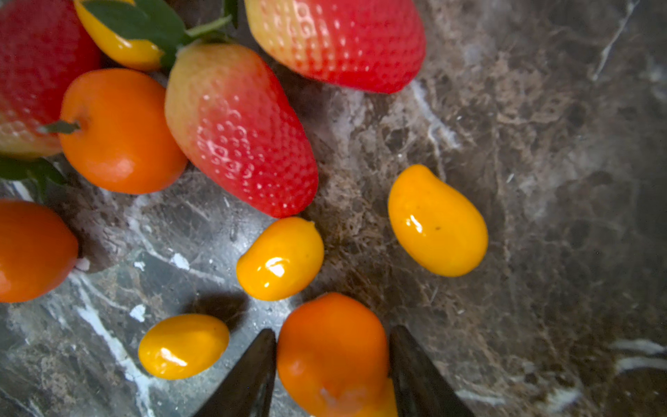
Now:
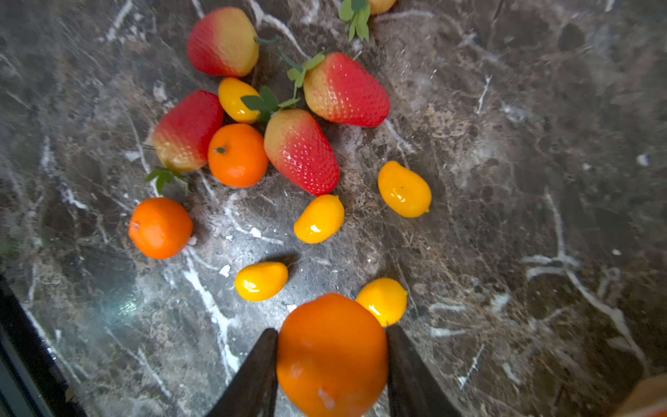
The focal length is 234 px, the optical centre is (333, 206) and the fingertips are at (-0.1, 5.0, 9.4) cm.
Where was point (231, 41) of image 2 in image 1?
out of view
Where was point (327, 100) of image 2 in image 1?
[291, 26]
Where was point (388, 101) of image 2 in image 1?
[423, 40]
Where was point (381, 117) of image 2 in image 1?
[407, 76]
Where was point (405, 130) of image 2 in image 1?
[446, 104]
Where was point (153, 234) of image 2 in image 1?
out of view
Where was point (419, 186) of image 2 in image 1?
[467, 224]
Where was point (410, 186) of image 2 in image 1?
[453, 223]
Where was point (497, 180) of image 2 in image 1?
[602, 211]
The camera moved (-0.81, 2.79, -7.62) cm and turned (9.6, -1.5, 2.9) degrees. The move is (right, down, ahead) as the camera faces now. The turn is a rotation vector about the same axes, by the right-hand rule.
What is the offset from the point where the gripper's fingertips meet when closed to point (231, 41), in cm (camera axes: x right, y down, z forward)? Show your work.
In image 1: out of view, so can't triangulate
Depth by eye: about 15.8 cm
Right of the camera: about -6.9 cm
Down from the camera: about -10.5 cm
From the fingertips = (right, down, depth) - fingertips = (-6.9, -10.5, 15.8) - (-0.1, 5.0, 9.4) = (-6.8, -15.5, 6.4) cm
Would the fingertips close on that exact spot? no
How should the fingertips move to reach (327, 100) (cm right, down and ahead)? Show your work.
In image 1: (291, 26)
Lens distortion: small
Corrected for the turn = (291, 26) rotated by (-9.6, 1.5, -2.9) degrees = (294, 84)
Disparity in x = 294 - 327 = -33 px
Pixels from centre = 294 - 333 = -39 px
Depth = (focal length * move right - pixels from centre * move ahead) / disparity = (234 * (-0.81) - (-39) * (-7.62)) / (-33) = (-189.54 - 297.18) / (-33) = -486.72 / (-33) = 14.7 cm
Right of the camera: about -0.4 cm
Down from the camera: about -6.3 cm
From the fingertips = (right, down, depth) - fingertips = (-0.4, -6.3, 14.7) - (-0.1, 5.0, 9.4) = (-0.3, -11.3, 5.3) cm
Would the fingertips close on that exact spot? no
